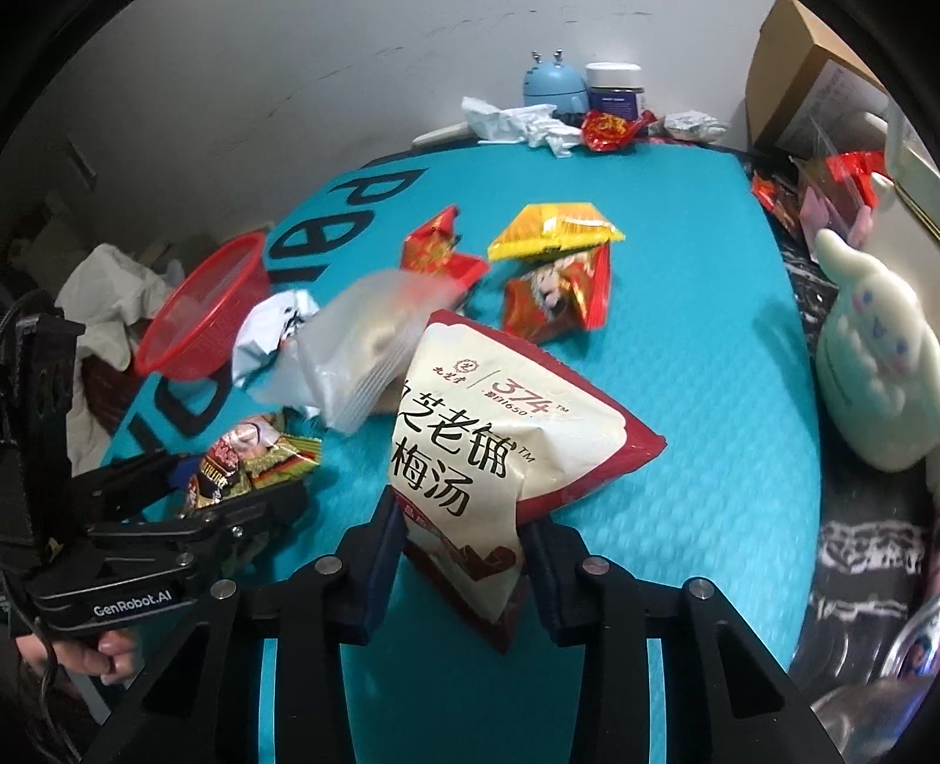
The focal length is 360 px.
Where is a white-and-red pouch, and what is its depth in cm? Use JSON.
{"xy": [500, 439], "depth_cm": 9.1}
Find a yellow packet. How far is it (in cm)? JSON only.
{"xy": [543, 229], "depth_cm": 17.8}
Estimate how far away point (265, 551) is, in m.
0.162
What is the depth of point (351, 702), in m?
0.109
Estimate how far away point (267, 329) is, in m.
0.227
